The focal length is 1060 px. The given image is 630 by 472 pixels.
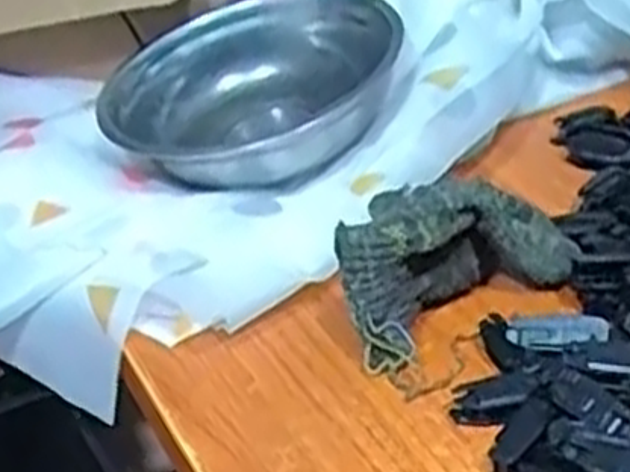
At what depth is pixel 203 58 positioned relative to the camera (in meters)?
0.762

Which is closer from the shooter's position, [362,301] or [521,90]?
[362,301]

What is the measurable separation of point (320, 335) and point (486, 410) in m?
0.099

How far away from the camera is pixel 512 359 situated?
0.524 metres

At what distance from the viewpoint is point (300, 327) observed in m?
0.562

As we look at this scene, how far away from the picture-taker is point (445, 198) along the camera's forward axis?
21.05 inches

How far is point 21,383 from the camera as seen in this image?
3.113 feet

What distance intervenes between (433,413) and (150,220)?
0.213 m

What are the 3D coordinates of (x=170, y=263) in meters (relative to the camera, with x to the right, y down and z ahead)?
(-0.080, 0.015, 0.580)

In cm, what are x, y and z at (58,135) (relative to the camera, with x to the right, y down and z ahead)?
(-17.7, -6.9, 72.7)

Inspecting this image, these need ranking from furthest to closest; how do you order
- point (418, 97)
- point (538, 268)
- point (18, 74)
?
point (18, 74)
point (418, 97)
point (538, 268)

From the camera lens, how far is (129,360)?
1.819 feet

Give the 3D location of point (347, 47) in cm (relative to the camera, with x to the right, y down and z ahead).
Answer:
(2.2, -12.7, 71.6)

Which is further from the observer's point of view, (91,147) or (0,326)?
(91,147)

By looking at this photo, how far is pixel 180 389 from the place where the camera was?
21.08 inches

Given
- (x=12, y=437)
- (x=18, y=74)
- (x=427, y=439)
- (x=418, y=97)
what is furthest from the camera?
(x=12, y=437)

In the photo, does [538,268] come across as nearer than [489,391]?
No

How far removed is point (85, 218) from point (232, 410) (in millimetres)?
182

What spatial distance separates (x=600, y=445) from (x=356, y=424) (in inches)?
4.48

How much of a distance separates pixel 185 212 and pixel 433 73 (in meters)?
0.186

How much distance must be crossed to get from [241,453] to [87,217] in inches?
8.44

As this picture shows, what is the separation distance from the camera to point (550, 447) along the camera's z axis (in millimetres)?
475

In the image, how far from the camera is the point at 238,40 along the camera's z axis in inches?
30.74
